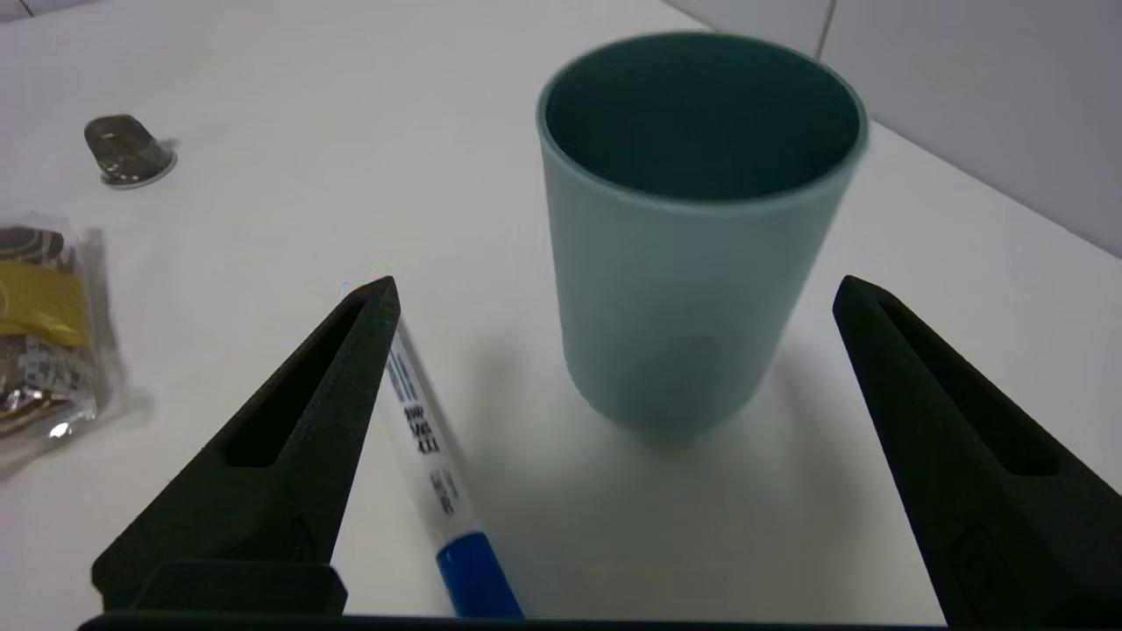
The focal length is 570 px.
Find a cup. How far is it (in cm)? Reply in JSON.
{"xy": [698, 219], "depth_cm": 11.8}
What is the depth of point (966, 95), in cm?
26.7
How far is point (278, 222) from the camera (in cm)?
27.6
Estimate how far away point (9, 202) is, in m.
0.295
